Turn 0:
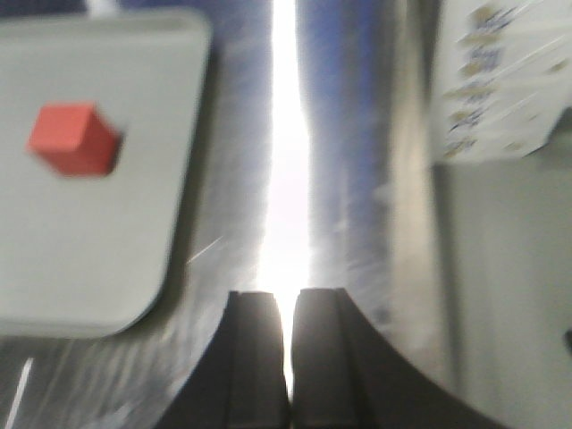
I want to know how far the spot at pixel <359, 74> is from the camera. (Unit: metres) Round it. About 0.32 m.
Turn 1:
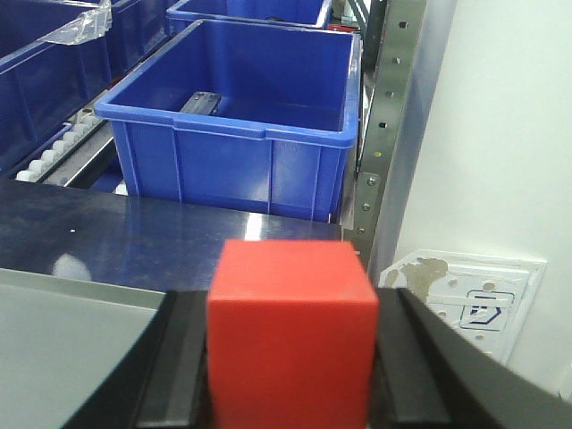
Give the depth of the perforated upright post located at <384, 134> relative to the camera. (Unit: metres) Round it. About 0.71 m.
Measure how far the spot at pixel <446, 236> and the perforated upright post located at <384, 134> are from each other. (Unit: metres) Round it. About 0.28 m.
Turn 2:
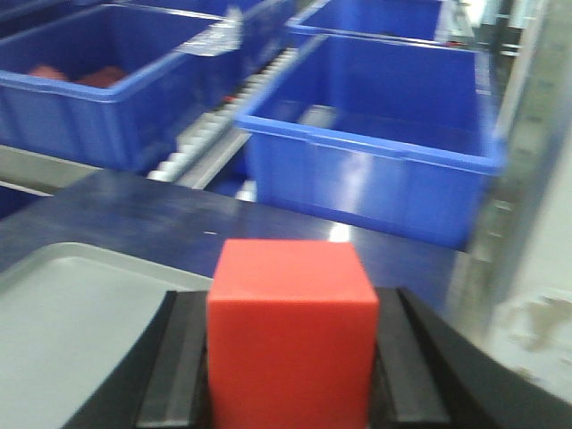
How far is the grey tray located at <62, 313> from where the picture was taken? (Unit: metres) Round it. About 0.46 m.
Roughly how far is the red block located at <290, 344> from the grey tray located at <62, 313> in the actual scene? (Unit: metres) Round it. About 0.45 m.
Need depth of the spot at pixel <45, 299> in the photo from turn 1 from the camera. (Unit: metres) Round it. About 0.46 m.
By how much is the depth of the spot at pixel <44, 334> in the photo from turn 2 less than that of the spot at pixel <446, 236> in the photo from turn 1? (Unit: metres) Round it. 0.43 m.
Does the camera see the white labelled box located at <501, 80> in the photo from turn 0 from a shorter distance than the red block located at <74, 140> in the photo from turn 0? No.
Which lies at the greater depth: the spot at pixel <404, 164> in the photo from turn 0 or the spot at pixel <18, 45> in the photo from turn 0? The spot at pixel <18, 45> in the photo from turn 0.
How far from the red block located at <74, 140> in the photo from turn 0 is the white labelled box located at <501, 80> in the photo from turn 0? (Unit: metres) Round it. About 0.84 m.
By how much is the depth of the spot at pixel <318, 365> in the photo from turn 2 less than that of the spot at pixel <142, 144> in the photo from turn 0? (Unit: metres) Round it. 0.22 m.
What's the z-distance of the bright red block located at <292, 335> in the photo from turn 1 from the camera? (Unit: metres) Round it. About 0.09 m.
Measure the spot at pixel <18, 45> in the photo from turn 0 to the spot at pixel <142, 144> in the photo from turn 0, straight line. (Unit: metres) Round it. About 0.17 m.
